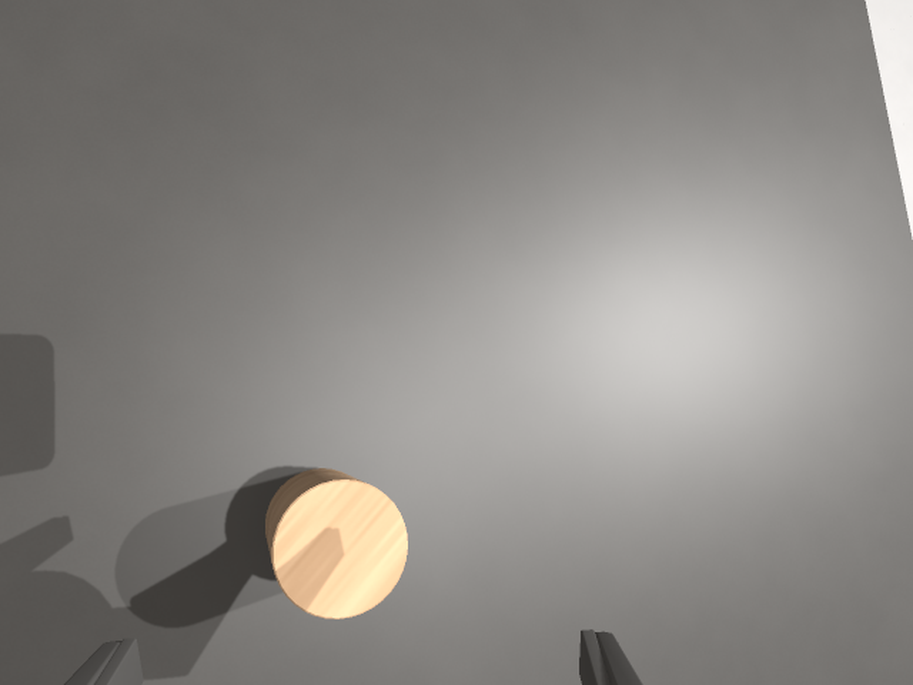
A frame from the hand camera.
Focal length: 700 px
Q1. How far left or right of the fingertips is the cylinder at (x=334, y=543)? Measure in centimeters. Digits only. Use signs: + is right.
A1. -1.8

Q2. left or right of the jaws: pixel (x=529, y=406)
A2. right

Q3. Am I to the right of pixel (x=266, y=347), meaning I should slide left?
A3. yes

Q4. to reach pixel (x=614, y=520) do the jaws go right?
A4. yes

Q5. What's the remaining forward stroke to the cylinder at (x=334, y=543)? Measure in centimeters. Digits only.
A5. 8.3

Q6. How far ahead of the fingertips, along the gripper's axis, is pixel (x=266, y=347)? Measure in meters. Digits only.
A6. 0.148

